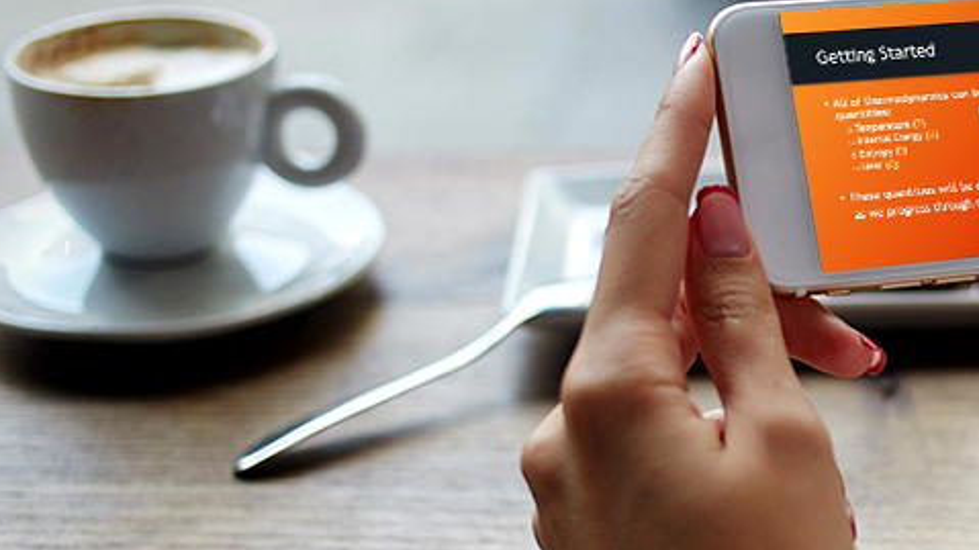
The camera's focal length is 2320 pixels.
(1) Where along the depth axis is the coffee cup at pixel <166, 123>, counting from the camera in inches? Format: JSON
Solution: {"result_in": 27.0}
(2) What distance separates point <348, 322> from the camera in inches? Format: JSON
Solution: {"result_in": 27.8}
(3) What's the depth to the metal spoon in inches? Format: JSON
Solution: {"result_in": 25.3}
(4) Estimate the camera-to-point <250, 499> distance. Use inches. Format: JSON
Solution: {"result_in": 24.3}
